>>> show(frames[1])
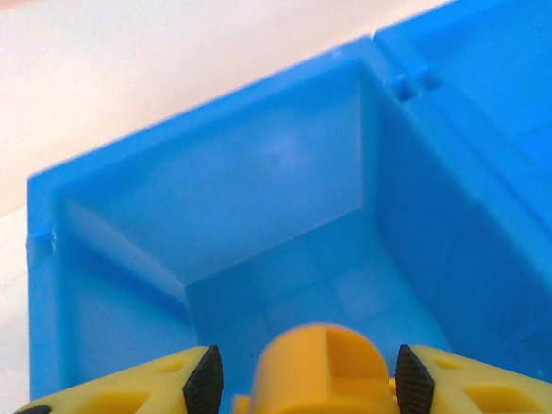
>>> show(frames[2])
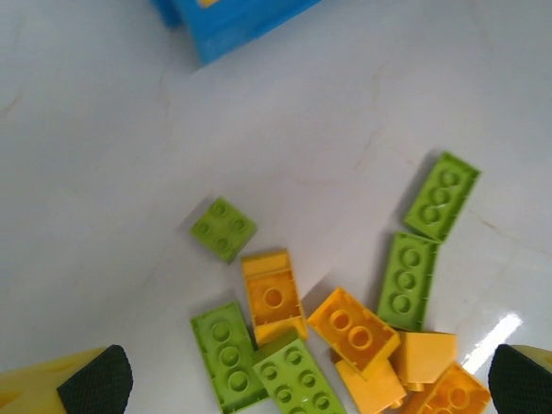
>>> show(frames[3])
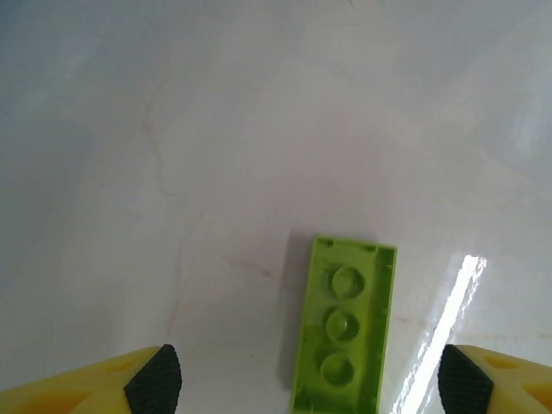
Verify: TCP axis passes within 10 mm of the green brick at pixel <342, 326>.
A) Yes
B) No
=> B) No
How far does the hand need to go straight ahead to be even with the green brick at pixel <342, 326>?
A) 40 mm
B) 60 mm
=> A) 40 mm
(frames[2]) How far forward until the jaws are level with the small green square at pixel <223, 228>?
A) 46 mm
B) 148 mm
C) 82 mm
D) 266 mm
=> B) 148 mm
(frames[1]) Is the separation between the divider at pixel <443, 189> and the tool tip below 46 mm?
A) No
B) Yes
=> A) No
